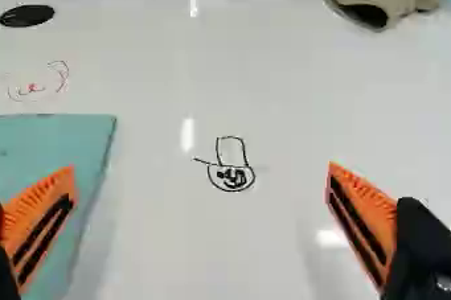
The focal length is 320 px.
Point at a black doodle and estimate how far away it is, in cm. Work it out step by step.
Location: (230, 163)
Edge pixels: (215, 145), (247, 190)
Span in pixels = √((247 − 215)² + (190 − 145)²) = 55 px
True span ≈ 5.4 cm
Distance = focal length × true span / span in pixels = 320 × 5.4 / 55 = 31.4 cm
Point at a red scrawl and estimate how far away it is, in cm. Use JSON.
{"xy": [40, 82], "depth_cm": 39.2}
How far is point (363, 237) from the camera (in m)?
0.140
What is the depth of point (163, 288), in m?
0.216
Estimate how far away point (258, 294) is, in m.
0.214
